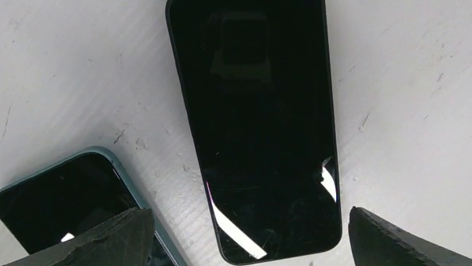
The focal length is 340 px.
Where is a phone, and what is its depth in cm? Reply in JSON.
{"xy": [246, 25], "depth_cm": 15.8}
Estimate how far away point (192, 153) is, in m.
0.183
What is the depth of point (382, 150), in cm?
18.9
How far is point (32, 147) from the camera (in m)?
0.175
